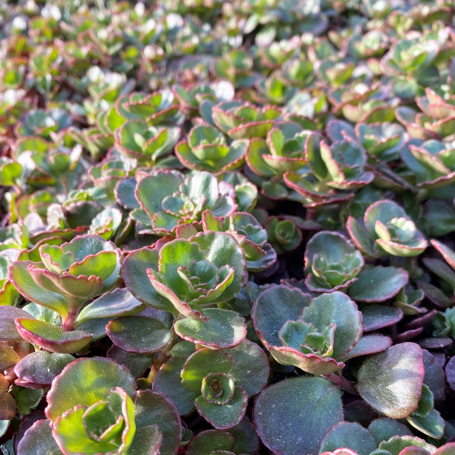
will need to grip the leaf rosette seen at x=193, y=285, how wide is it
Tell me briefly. Probably around 3.6 centimetres.
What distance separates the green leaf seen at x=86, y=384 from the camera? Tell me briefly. About 16.0 centimetres from the camera.
